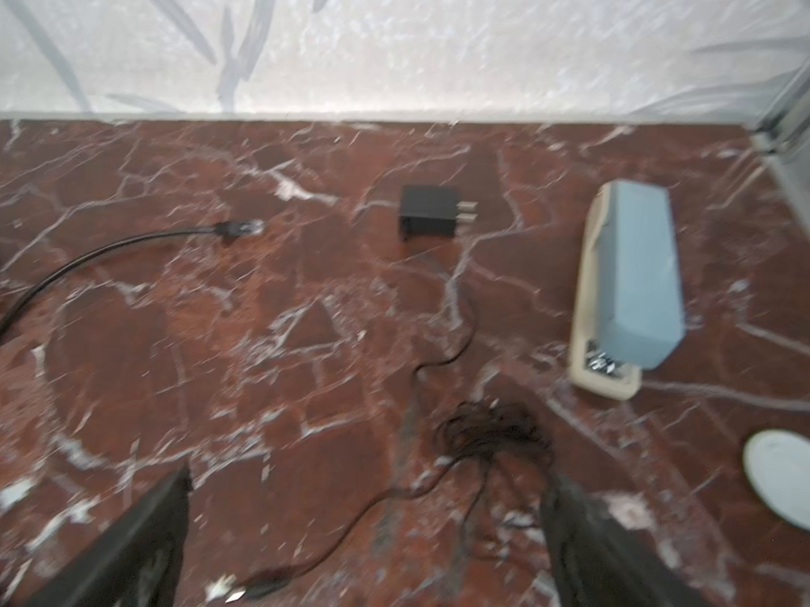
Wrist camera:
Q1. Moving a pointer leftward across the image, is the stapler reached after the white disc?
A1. yes

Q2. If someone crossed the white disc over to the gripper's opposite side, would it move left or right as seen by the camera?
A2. left

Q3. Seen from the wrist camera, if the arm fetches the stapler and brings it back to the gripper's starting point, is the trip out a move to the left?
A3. no

